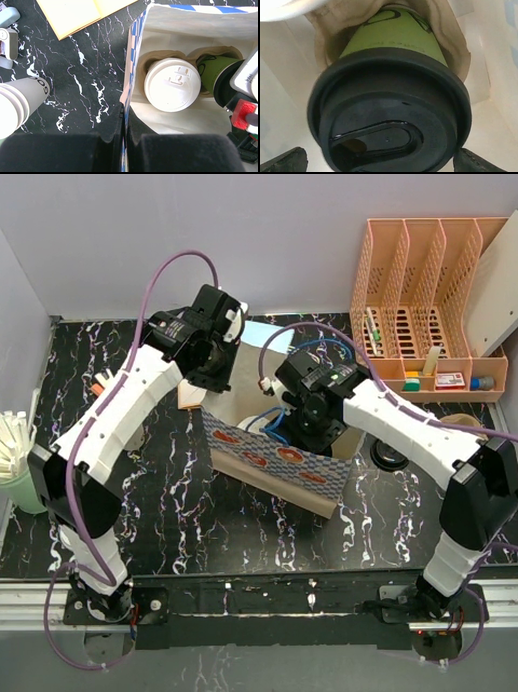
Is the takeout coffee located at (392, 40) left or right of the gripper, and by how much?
0.9 centimeters right
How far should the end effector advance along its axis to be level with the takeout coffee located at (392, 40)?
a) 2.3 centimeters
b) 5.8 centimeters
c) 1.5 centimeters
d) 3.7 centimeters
d
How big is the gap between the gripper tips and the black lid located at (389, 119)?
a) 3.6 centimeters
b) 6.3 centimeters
a
